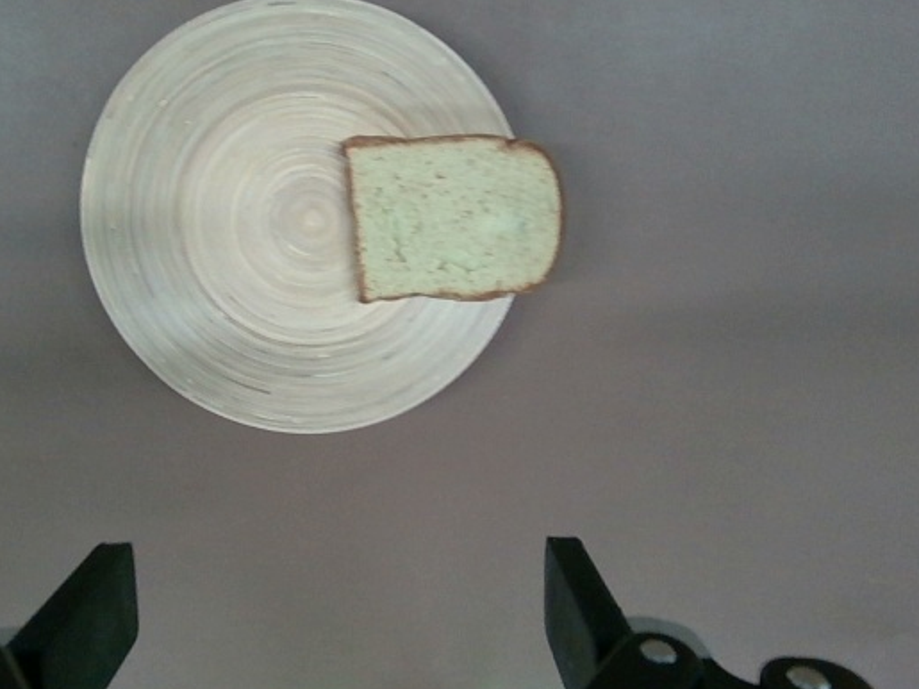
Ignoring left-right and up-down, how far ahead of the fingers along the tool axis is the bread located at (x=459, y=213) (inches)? Close to 12.1 in.
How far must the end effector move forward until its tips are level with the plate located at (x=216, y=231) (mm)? About 343 mm.
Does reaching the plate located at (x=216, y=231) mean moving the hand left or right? Left, I think.
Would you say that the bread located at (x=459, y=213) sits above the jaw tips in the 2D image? Yes.
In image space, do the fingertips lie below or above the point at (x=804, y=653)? The fingertips appear above the point at (x=804, y=653) in the frame.
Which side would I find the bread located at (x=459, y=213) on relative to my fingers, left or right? Right!
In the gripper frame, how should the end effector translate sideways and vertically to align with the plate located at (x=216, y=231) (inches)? To line the gripper up with the plate located at (x=216, y=231) in its own frame, it should move 4.5 in to the left and 3.0 in up.
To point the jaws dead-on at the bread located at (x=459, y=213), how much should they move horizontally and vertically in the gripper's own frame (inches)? Shift 2.3 in to the right and 3.5 in up.
